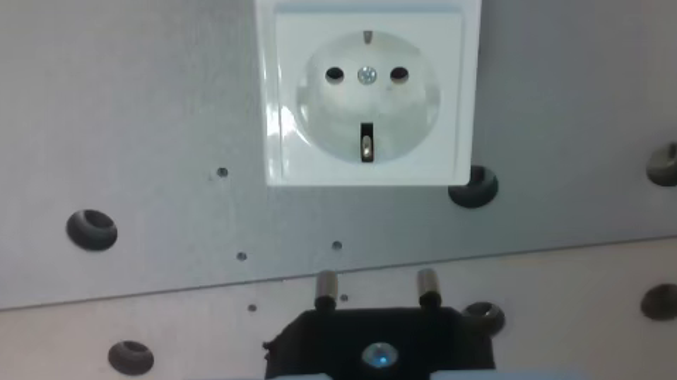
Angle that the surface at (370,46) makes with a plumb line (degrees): 44
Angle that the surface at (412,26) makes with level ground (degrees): 8
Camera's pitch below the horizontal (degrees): 59
